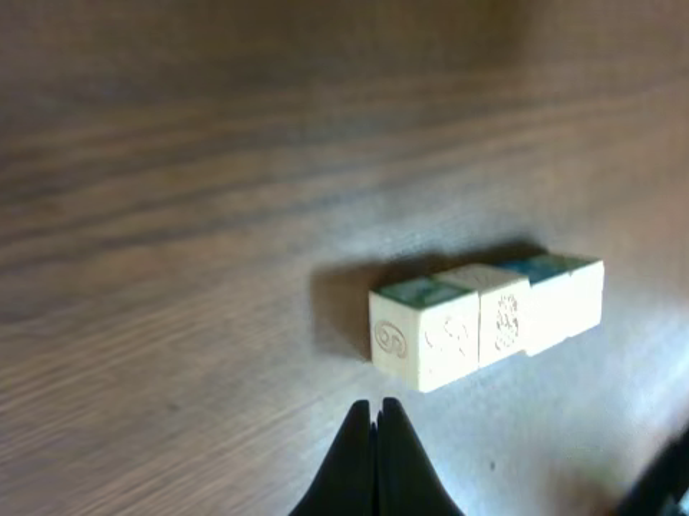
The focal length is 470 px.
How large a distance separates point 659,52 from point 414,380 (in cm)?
26.6

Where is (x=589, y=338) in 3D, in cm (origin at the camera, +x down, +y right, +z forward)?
(5.0, 15.2, 27.7)

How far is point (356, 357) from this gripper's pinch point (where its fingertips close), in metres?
0.08

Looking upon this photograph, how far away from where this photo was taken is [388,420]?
8.1 centimetres

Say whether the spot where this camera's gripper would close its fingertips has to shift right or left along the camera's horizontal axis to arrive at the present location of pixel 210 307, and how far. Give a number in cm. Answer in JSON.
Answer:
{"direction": "left", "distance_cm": 4.7}

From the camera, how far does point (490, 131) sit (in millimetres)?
199

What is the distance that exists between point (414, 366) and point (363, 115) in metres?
0.09

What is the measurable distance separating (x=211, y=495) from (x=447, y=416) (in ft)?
0.36

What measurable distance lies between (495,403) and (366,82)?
0.553 ft

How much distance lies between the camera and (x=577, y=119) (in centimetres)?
23.5

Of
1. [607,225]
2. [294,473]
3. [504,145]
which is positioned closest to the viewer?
[294,473]

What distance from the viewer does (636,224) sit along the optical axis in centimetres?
28.9

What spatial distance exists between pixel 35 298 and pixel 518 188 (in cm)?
19.1

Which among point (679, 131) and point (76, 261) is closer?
point (76, 261)

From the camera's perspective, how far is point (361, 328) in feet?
0.58

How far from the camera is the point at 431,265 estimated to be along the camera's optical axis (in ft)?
0.63

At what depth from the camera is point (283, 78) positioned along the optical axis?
14.5cm

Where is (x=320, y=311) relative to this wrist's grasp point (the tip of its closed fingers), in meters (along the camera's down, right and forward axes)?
(-0.015, -0.015, 0.071)

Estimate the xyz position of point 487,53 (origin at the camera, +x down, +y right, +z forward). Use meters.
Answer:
(-0.086, 0.060, 0.191)

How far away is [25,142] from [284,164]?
66mm

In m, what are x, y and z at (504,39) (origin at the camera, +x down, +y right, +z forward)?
(-0.094, 0.069, 0.195)

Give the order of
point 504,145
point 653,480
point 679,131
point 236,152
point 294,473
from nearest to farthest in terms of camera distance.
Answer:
point 236,152, point 294,473, point 504,145, point 679,131, point 653,480

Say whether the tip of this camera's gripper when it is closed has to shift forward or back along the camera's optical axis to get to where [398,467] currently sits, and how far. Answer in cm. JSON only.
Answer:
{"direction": "back", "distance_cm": 2.8}

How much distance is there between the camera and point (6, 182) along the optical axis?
0.11m

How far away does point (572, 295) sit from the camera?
0.659ft

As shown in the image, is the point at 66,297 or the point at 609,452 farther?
the point at 609,452

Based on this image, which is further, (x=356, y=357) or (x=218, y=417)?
(x=356, y=357)
